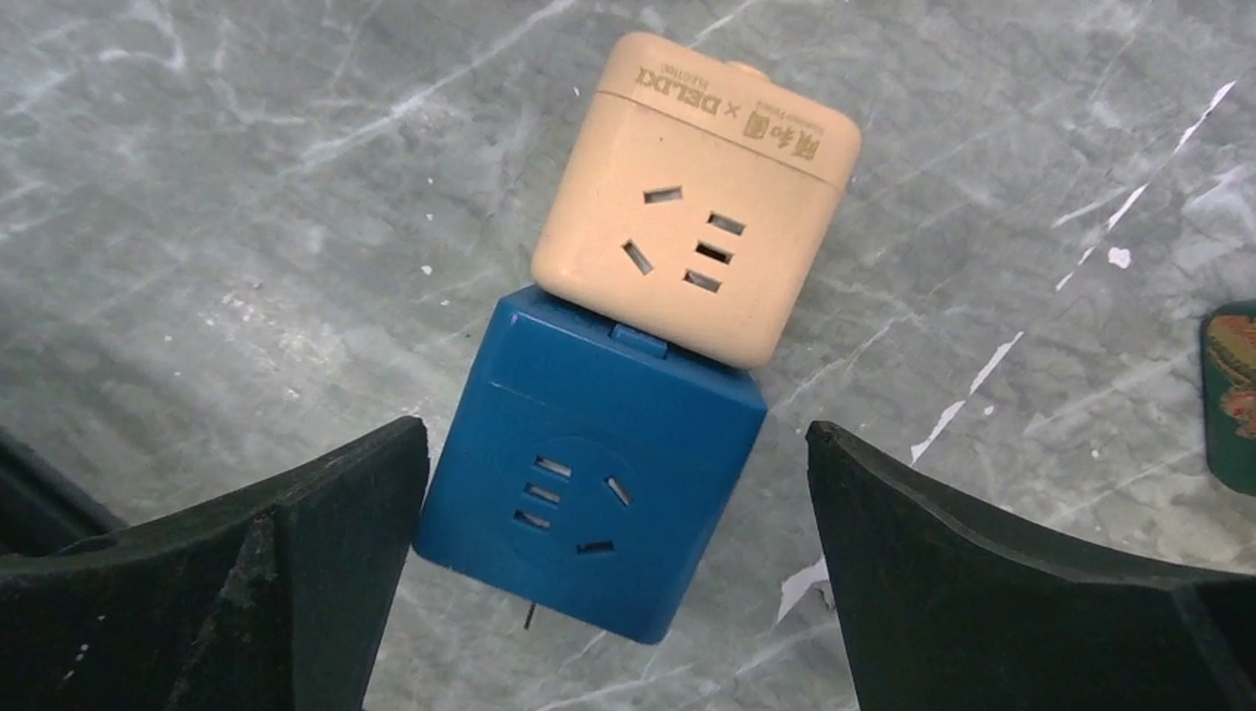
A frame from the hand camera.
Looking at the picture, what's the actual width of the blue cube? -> 0.057 m
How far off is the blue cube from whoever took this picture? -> 0.129 m
